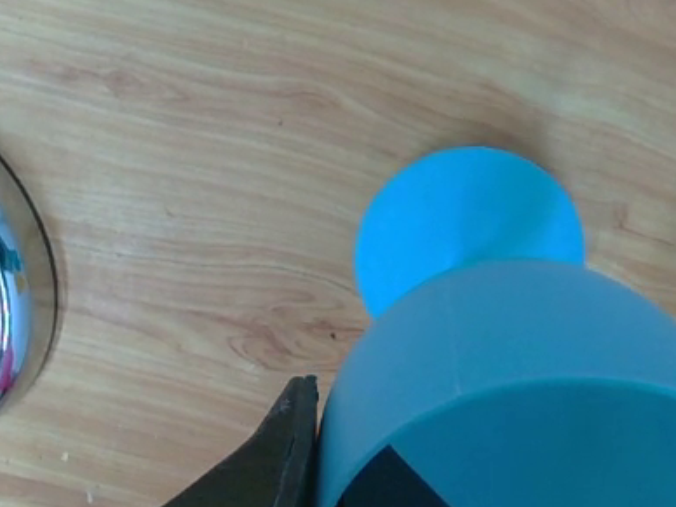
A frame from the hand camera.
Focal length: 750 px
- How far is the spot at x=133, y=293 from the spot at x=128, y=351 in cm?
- 2.4 cm.
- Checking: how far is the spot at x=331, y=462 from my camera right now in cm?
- 9.4 cm.
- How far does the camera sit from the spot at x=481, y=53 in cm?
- 24.1 cm.
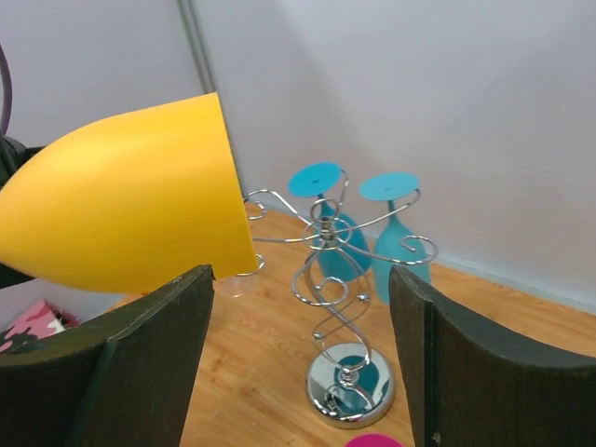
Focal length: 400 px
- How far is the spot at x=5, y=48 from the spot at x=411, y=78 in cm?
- 68.0 cm.
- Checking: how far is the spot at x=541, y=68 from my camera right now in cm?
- 55.7 cm.
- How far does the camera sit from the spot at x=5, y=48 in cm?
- 67.4 cm.
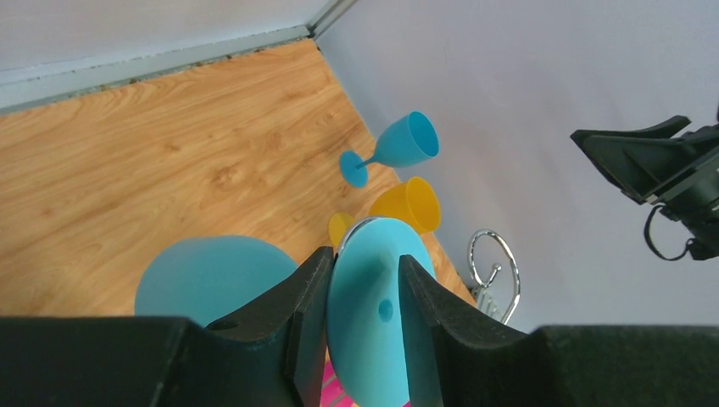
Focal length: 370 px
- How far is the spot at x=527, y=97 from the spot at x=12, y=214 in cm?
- 73.4 cm.
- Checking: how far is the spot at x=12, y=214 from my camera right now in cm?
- 32.6 cm.
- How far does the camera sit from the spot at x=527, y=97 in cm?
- 66.8 cm.
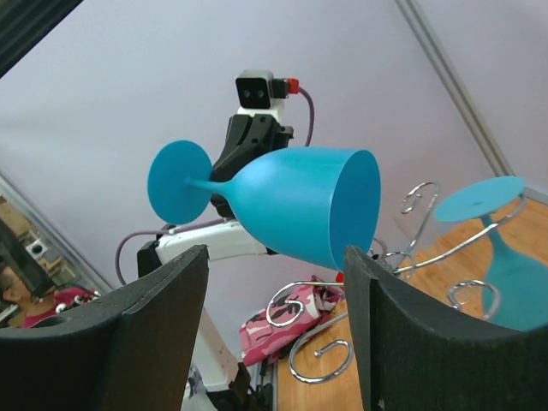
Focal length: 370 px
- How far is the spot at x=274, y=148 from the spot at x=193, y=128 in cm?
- 52.2 cm.
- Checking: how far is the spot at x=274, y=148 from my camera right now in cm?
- 42.7 cm.
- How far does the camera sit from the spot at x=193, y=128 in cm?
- 89.6 cm.
